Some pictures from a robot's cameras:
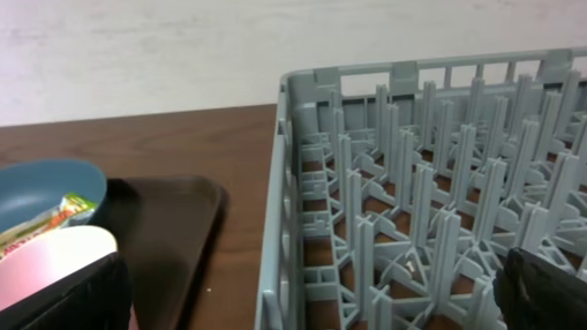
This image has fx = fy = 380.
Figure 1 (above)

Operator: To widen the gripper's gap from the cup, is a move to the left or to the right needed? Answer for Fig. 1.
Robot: right
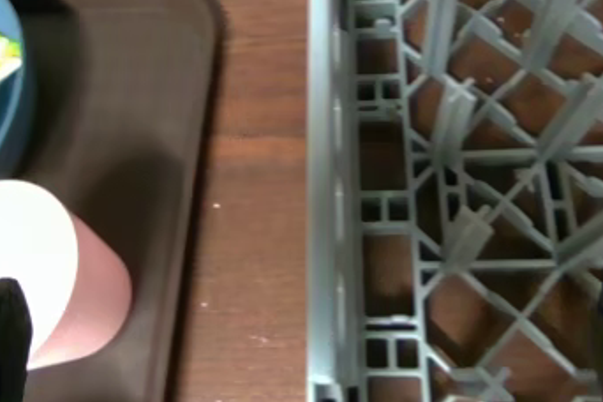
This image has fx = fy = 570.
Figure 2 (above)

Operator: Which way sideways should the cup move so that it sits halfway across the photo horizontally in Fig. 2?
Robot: right
